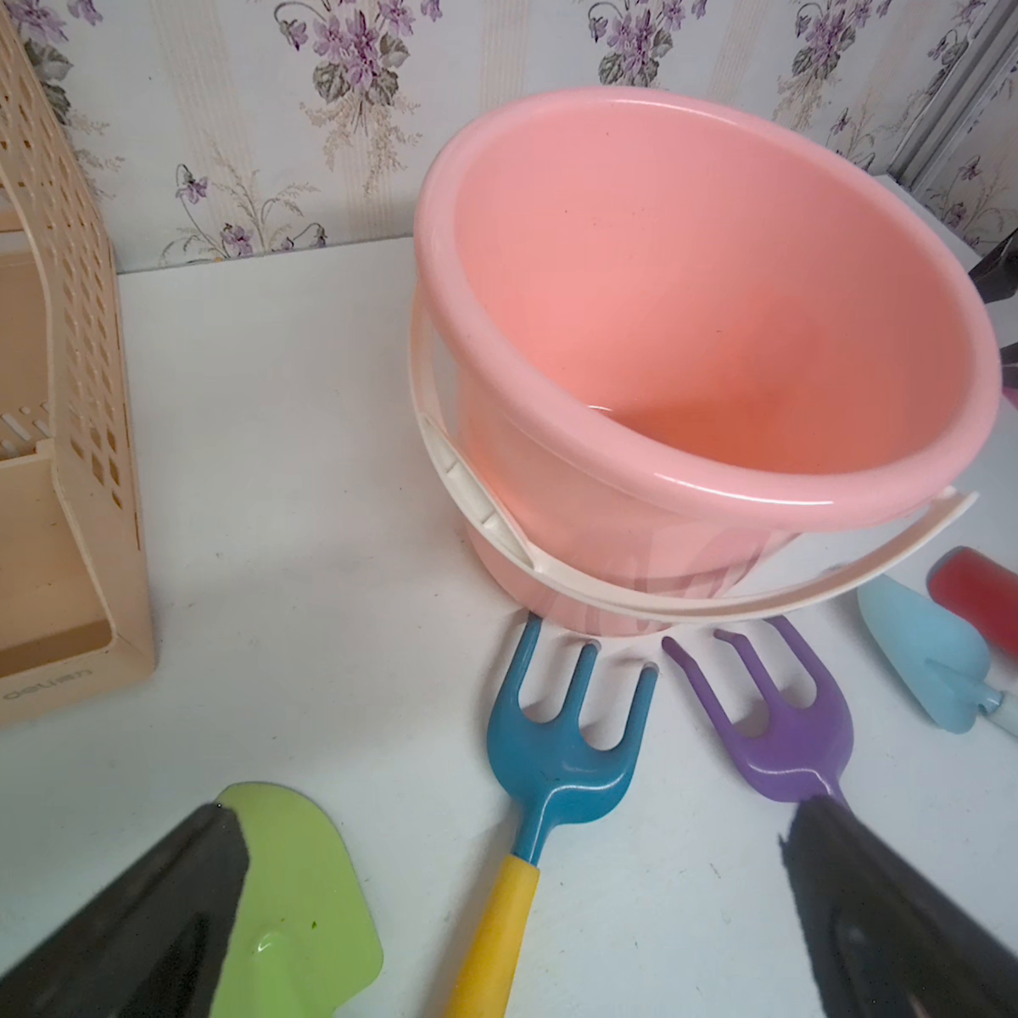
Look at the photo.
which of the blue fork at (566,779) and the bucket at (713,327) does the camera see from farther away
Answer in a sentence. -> It would be the bucket.
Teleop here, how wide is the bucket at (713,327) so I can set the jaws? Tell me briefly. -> 221mm or so.
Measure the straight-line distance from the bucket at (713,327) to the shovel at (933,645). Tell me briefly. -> Straight line: 223mm.
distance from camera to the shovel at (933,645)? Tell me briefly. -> Estimated at 343mm.
